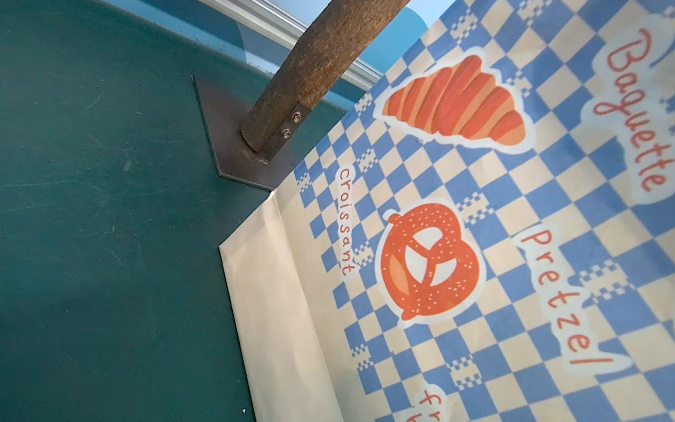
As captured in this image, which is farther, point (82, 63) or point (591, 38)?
point (82, 63)

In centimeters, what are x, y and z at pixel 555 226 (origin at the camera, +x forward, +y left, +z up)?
(14.7, -7.9, -0.7)

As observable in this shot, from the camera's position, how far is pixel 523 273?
15.0 cm

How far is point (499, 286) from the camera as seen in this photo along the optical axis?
153 millimetres

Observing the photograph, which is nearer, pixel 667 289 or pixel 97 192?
pixel 667 289

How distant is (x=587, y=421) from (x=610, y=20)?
13.0 centimetres

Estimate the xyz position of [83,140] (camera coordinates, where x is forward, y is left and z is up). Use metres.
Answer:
(0.244, 0.192, 0.050)

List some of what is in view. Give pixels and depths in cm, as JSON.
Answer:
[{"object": "flat metal plate", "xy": [224, 139], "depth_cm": 36.8}]

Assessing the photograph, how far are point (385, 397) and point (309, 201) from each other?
109 millimetres

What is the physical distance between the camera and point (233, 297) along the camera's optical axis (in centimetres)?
26.1

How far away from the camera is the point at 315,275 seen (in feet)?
0.680

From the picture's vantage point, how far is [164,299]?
22.4cm

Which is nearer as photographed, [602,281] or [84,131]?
[602,281]

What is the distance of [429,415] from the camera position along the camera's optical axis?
157mm

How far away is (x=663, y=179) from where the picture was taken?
0.133 meters

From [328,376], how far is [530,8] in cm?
18.3

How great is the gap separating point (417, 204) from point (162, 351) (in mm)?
174

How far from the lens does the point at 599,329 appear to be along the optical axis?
13.4 cm
